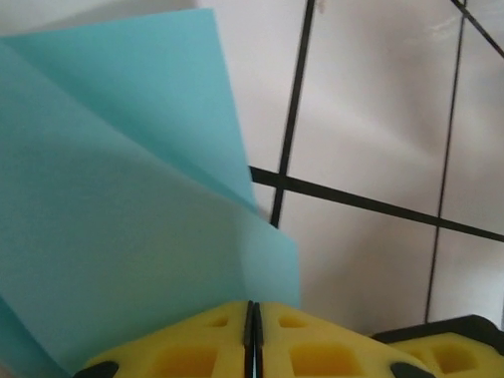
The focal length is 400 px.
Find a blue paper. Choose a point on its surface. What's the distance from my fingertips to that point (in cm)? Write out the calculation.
Where the fingertips would meet: pixel (255, 319), depth ≈ 9.4 cm
Blue paper: pixel (102, 243), depth ≈ 7.6 cm
Forward = object depth − fingertip depth = 7.6 − 9.4 = -1.8 cm
Right of the fingertips ≈ -3.0 cm
Down from the fingertips ≈ -2.1 cm
Straight-line distance = √(forward² + right² + down²) = √((-1.8)² + (-3.0)² + (-2.1)²) = 4.1 cm
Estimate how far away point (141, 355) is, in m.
0.067
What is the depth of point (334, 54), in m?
0.125
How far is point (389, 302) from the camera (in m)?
0.151
